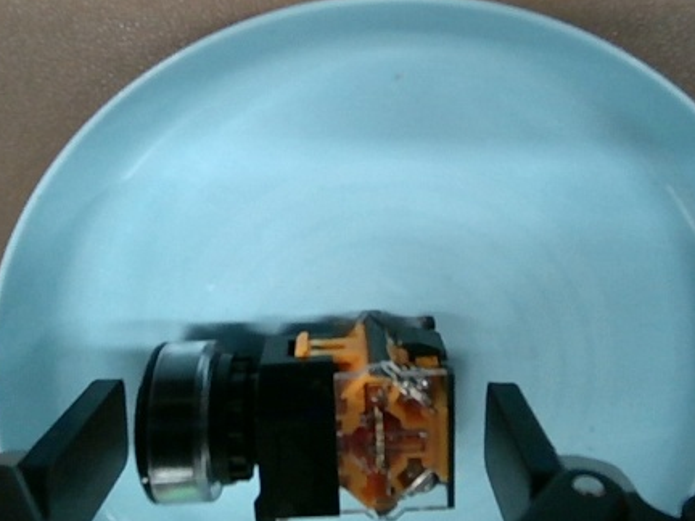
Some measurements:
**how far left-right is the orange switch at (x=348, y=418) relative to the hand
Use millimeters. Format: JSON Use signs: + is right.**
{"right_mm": 11}

